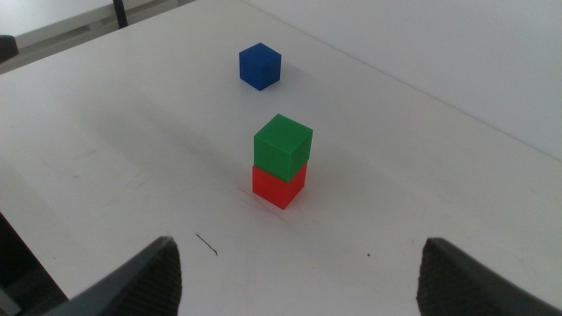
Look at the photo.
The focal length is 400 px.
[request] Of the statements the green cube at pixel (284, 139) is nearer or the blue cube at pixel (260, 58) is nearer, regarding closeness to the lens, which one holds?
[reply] The green cube is nearer
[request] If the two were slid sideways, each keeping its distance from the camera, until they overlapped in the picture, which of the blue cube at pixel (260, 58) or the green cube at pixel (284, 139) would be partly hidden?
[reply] The blue cube
